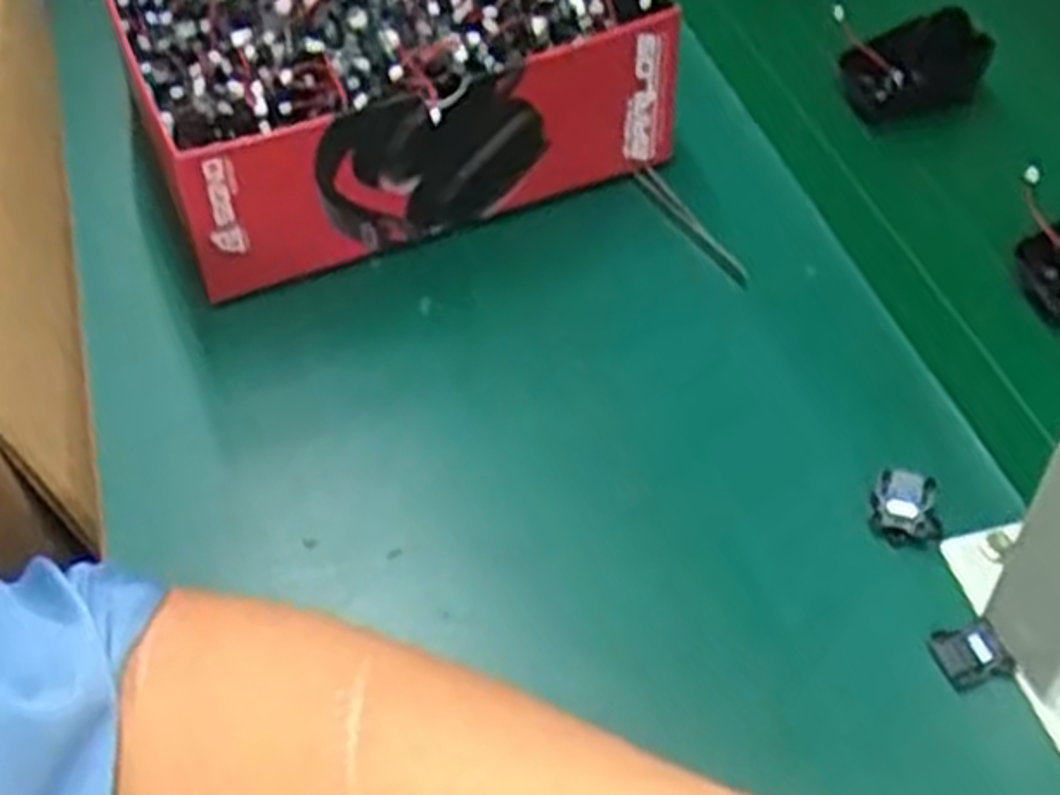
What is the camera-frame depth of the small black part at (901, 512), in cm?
51.4
